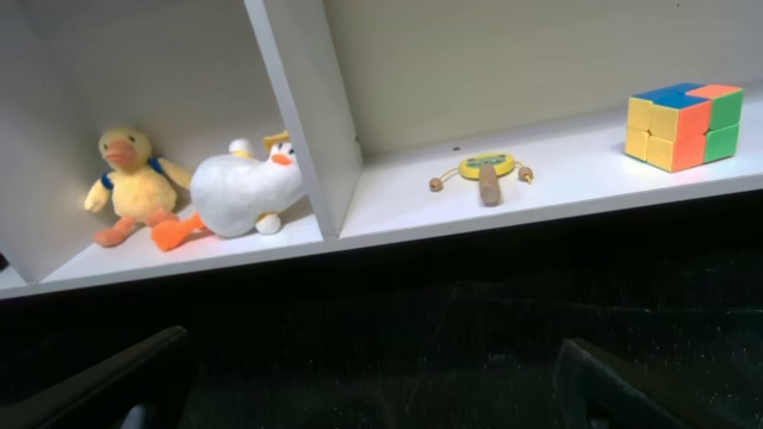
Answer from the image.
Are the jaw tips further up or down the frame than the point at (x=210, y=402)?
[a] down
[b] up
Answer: [b] up
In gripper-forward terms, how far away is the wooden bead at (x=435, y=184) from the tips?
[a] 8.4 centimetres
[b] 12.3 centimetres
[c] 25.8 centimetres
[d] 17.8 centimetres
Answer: [c] 25.8 centimetres
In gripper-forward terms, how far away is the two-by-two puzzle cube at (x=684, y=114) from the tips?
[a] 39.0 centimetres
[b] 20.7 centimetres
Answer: [b] 20.7 centimetres
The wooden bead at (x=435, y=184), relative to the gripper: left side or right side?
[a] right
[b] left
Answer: [a] right
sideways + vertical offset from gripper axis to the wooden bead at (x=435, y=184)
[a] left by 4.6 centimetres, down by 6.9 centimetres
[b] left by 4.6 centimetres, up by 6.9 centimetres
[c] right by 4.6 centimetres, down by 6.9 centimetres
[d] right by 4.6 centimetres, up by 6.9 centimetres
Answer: [c] right by 4.6 centimetres, down by 6.9 centimetres
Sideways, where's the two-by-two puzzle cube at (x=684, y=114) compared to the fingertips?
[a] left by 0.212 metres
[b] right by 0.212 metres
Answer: [b] right by 0.212 metres
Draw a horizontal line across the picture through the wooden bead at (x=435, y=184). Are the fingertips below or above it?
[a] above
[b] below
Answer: [b] below
